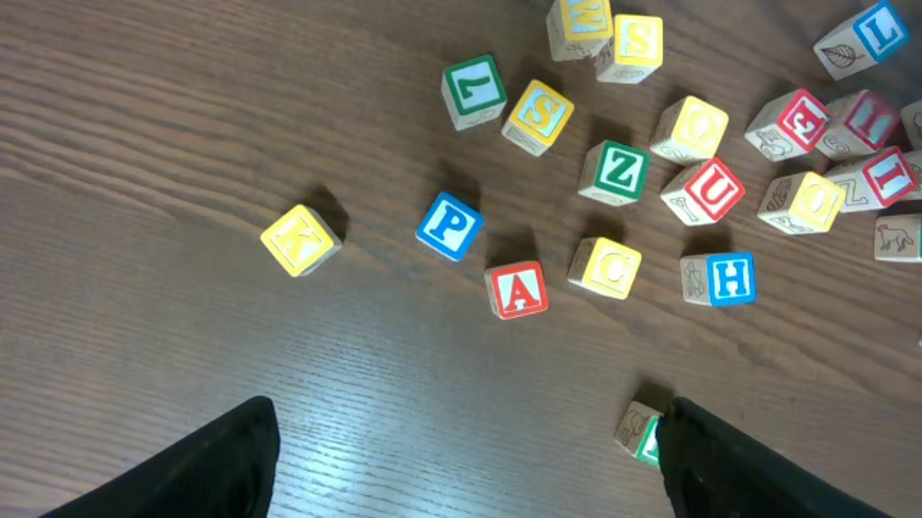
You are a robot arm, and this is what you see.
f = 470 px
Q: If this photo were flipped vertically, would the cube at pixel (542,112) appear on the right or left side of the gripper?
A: right
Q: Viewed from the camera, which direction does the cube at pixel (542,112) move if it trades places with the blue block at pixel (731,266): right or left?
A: right
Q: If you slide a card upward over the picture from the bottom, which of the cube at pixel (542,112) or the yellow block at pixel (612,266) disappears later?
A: the cube
